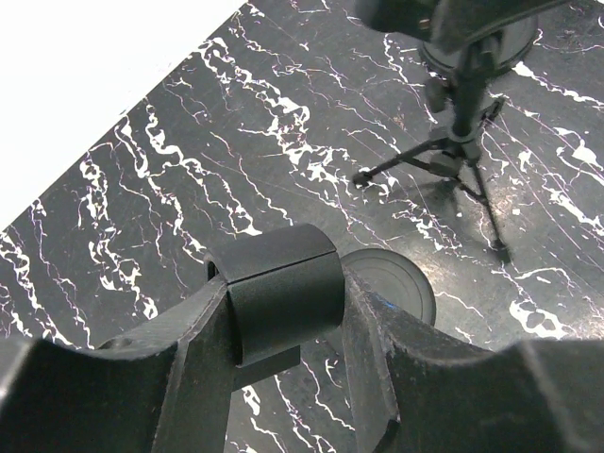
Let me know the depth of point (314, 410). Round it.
14 inches

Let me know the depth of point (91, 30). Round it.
17 inches

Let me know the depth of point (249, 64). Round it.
19 inches

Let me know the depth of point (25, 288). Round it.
19 inches

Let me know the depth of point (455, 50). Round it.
7 inches

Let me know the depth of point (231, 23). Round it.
20 inches

